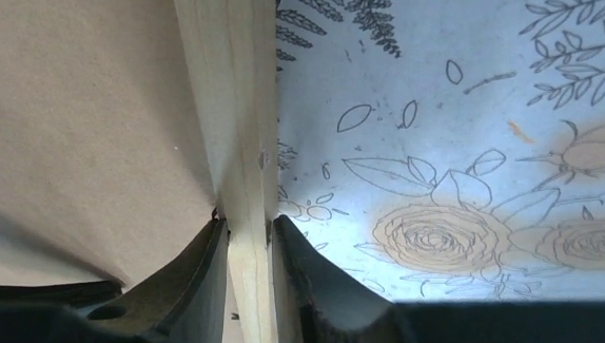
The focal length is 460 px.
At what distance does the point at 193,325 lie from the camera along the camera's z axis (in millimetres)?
71

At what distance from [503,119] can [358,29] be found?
0.04 metres

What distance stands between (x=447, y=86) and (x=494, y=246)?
2.56 inches

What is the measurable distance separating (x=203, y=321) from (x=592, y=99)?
0.09m

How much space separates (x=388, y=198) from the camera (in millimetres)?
138

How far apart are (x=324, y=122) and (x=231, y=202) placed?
0.04 metres

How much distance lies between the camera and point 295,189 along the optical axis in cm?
14.5

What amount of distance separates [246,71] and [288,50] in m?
0.01

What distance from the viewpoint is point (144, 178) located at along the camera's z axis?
0.486 feet

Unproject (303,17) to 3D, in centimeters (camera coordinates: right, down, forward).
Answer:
(0.0, -3.2, 9.5)

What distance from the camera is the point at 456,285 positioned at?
0.17 metres

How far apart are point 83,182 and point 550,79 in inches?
5.79

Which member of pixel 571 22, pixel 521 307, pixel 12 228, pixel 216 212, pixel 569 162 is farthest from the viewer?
pixel 12 228

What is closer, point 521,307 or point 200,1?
point 521,307

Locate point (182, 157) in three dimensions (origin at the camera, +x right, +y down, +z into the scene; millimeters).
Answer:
(-36, -4, 133)

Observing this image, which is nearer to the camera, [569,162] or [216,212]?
[569,162]

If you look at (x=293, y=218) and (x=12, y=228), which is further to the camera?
(x=12, y=228)

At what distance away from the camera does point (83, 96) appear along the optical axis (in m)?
0.12

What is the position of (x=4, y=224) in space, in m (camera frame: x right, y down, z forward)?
(-0.149, 0.027, 0.213)

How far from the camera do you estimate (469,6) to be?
0.09 metres

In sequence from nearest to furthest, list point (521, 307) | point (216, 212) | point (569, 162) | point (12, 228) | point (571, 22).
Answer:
point (521, 307), point (571, 22), point (569, 162), point (216, 212), point (12, 228)

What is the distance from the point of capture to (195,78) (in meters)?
0.11

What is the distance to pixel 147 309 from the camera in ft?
0.23
